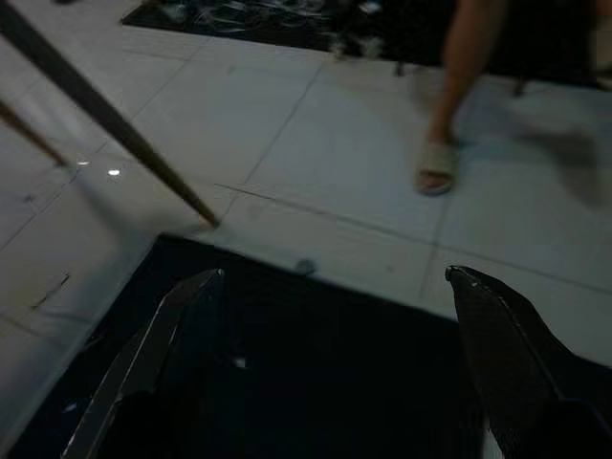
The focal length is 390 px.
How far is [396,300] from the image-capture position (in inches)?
33.49

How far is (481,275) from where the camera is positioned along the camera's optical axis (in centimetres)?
10.1

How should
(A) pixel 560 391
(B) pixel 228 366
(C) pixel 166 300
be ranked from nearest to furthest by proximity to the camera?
1. (A) pixel 560 391
2. (C) pixel 166 300
3. (B) pixel 228 366

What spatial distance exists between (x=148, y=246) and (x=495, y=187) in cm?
91.1

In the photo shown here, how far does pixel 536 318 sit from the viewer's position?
8.1 cm

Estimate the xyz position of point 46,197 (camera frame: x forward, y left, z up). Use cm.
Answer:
(115.1, 76.8, 8.0)

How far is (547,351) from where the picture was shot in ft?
0.24

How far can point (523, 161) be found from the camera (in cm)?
102.0

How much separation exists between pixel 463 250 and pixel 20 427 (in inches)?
40.55

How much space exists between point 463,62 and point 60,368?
45.22 inches

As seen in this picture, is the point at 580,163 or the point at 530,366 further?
the point at 580,163

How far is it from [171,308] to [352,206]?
3.124 ft

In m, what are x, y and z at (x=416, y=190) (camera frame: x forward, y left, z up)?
(1.023, -0.296, 0.089)

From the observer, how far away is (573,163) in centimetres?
99.4

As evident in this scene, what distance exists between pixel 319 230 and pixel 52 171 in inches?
34.52

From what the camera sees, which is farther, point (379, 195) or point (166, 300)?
point (379, 195)

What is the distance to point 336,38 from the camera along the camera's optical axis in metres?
1.36

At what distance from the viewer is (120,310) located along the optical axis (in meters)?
0.93

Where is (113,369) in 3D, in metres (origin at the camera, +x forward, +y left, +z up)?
(0.072, 0.036, -0.027)

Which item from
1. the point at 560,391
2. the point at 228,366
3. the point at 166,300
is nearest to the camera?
the point at 560,391

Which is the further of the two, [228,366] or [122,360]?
[228,366]

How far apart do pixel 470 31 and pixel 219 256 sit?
787mm

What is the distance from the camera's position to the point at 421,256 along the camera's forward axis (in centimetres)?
90.5
